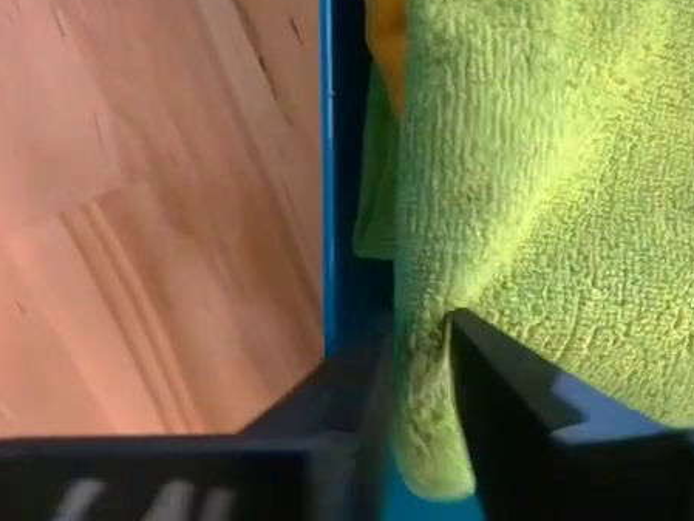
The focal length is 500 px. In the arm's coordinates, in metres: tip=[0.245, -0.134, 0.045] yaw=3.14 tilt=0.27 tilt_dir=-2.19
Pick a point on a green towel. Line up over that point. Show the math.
Green towel: pixel (600, 166)
Where the gripper would land: (421, 329)
Error right in the image ~ 0.052 m
Error up in the image ~ 0.035 m
Image right, in the arm's axes = (cos(yaw), sin(yaw)) = (cos(3.14), sin(3.14)) = (-1.000, 0.002)
Image up, in the arm's axes = (-sin(yaw), cos(yaw)) = (-0.002, -1.000)
Move = error right * image right + error up * image up = 0.052 * (-1.000, 0.002) + 0.035 * (-0.002, -1.000) = (-0.052, -0.035) m
New position = tip + move = (0.245, -0.134) + (-0.052, -0.035) = (0.193, -0.169) m
Length of the move = sqrt((-0.052)**2 + (-0.035)**2) = 0.063 m
Lined up already (within 0.02 m)? 0.063 >= 0.02, so no
